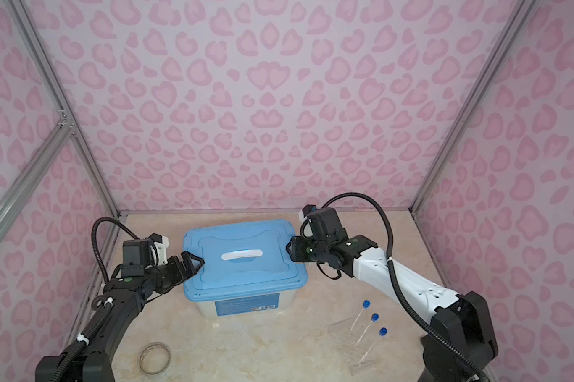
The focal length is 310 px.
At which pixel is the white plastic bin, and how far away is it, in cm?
(279, 301), 91.1 cm
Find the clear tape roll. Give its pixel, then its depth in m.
(155, 343), 0.893 m
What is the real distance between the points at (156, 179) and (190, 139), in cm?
21.7
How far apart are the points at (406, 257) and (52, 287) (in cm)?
113.2
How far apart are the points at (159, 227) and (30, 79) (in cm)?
57.8
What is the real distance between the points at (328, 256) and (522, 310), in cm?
56.4
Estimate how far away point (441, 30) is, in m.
0.797
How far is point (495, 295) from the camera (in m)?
0.888
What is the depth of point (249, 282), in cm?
81.8
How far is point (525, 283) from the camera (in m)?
0.792
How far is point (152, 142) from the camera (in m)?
1.040
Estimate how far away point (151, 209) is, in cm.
125.9
